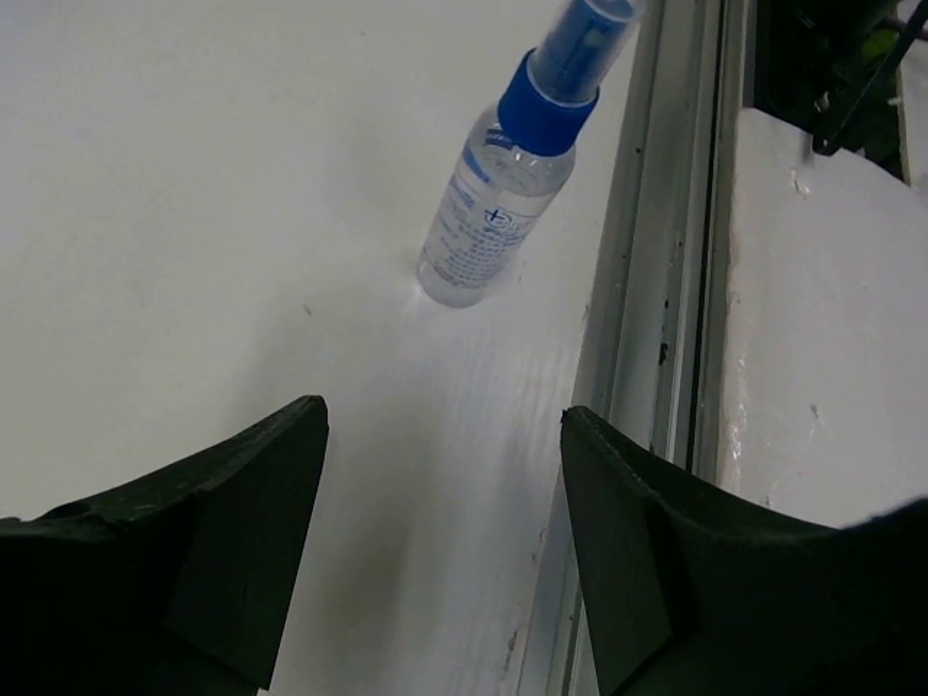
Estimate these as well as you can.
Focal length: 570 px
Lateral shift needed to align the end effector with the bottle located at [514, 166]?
right 1.9 cm
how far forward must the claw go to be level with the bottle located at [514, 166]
approximately 5.6 cm
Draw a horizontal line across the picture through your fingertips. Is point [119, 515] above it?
no
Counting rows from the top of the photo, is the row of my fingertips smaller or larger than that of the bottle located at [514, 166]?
larger
